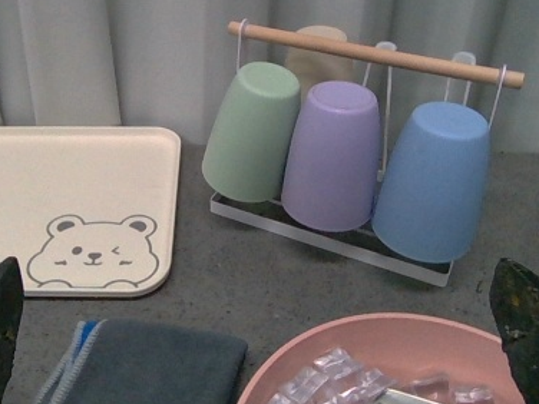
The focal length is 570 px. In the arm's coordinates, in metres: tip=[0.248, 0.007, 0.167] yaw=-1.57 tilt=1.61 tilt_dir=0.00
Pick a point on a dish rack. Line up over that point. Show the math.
Dish rack: at (359, 244)
Going straight down, the gripper lands: below the picture
Offset right in the picture ≈ 0.126 m
Offset up in the picture ≈ 0.330 m
Picture right, in the arm's axes = (cos(yaw), sin(yaw)) = (cos(-1.57), sin(-1.57)) = (0.001, -1.000)
Picture up, in the arm's axes = (-sin(yaw), cos(yaw)) = (1.000, 0.001)
Move = offset right × picture right + offset up × picture up = 0.126 × (0.001, -1.000) + 0.330 × (1.000, 0.001) = (0.330, -0.126) m
New position = tip + move = (0.248, 0.007) + (0.330, -0.126) = (0.578, -0.119) m
Length of the move = √(0.330² + (-0.126)²) = 0.353 m
Lined up before moving (within 0.02 m)? 0.353 ≥ 0.02, so no
